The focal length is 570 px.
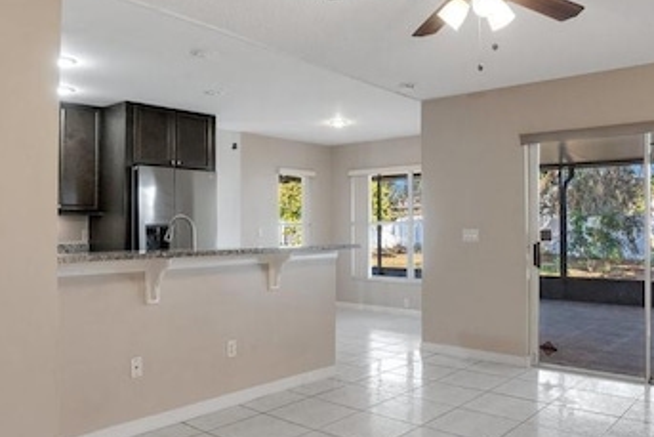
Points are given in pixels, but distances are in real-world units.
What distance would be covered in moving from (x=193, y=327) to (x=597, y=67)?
3656 mm

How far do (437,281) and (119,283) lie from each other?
322 cm

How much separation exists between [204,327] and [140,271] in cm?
64

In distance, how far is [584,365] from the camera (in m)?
5.07

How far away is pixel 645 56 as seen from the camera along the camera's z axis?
4.18m

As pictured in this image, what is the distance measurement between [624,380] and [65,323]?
4133mm

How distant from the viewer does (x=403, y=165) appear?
27.4 feet

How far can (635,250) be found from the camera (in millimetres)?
5602

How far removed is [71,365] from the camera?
10.3 feet

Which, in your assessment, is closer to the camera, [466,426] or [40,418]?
[40,418]

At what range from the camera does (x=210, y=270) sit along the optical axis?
3.86 meters

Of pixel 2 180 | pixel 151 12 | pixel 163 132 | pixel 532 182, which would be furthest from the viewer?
pixel 163 132

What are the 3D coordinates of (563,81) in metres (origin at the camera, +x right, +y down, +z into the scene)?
(2.03, -1.18, 4.82)

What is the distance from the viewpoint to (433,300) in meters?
5.61

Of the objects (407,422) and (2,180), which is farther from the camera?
(407,422)

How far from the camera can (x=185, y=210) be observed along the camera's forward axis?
256 inches

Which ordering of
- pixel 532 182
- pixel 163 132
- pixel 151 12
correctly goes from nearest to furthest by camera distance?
pixel 151 12
pixel 532 182
pixel 163 132

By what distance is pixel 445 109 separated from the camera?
558 centimetres

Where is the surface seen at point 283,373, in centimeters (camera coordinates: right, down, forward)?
(-33, 117, 436)

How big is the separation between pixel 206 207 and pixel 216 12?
12.1 ft

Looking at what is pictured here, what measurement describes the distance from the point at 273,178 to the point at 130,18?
500 cm

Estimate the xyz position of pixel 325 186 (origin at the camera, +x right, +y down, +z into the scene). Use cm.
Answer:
(-2, -53, 928)

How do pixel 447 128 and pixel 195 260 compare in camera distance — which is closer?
pixel 195 260
